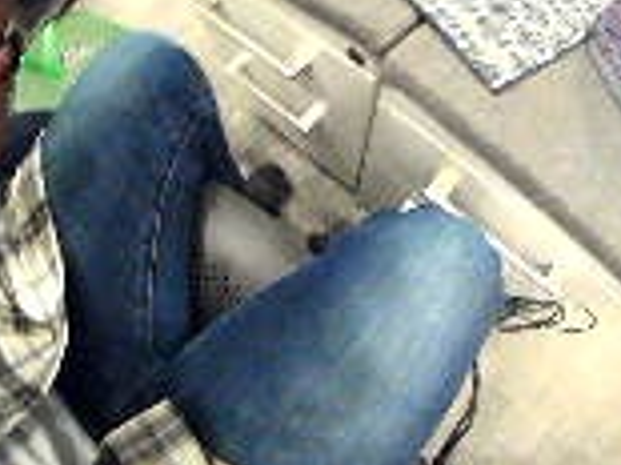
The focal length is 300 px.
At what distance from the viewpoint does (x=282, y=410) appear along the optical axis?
0.16m

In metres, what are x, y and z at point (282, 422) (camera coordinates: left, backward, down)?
(0.022, -0.161, 0.107)

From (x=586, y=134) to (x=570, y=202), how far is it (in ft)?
0.21

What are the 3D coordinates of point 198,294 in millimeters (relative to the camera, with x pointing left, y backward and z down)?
(133, -357, 70)

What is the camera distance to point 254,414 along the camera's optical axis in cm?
16.8

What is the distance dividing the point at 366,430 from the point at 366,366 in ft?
0.12

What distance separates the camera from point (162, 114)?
0.25 meters

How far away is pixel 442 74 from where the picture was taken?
0.645ft

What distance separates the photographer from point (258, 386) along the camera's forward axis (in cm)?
17.5

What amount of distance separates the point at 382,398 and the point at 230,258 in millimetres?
237

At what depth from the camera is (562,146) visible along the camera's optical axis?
174 mm

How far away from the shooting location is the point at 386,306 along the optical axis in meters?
0.17

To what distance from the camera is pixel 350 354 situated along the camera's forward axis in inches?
6.55

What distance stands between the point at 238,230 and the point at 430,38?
0.908 feet

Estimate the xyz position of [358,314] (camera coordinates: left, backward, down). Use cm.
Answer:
(-2.7, -17.6, 4.9)

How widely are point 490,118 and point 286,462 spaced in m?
0.27

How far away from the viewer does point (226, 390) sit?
0.600 feet

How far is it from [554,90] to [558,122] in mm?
30
